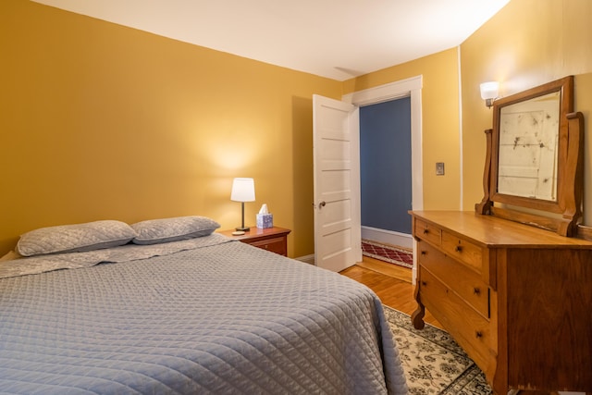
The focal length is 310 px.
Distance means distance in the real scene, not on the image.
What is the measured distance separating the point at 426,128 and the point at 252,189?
1.90 m

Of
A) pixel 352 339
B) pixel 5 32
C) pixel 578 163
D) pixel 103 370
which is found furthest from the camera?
pixel 5 32

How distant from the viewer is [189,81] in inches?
113

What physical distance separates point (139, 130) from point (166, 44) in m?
0.81

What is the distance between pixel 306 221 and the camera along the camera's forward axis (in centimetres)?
386

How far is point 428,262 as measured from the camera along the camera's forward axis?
2256mm

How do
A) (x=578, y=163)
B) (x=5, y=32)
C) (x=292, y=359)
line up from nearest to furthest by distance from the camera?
(x=292, y=359) < (x=578, y=163) < (x=5, y=32)

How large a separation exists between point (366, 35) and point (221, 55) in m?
1.39

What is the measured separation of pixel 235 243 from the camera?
7.45ft

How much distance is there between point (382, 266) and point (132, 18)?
3.64 meters

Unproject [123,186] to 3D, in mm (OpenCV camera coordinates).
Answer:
(-1411, -91, 2557)

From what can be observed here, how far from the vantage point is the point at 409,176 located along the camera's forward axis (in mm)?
4875

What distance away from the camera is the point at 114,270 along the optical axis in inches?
65.7

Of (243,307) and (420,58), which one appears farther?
(420,58)

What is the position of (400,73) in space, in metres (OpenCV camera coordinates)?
(1.15, -1.36, 3.42)

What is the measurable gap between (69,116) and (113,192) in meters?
0.63

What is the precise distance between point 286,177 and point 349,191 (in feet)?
2.80

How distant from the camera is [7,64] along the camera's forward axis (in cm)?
211

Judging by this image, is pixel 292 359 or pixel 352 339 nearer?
pixel 292 359

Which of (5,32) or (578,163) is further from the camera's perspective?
(5,32)

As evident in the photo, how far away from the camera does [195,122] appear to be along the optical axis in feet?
9.61

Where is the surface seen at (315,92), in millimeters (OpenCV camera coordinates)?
(245, -1289, 3854)

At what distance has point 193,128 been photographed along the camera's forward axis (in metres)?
2.92
